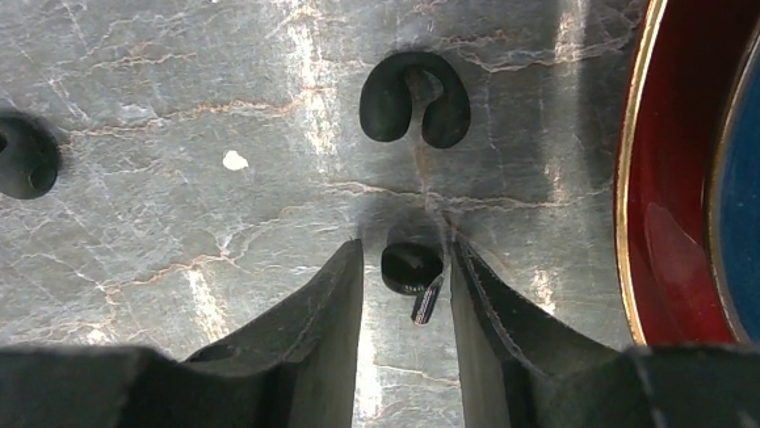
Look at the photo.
> If the arm swaps the places of the curled earbud at (x=26, y=149) and the C-shaped earbud at (x=385, y=96), which way does the C-shaped earbud at (x=385, y=96) travel in the image, left or right?
left
> Which direction should a lid resting on the C-shaped earbud at (x=385, y=96) be shifted in the image to cover the curled earbud at (x=26, y=149) instead, right or left?
left
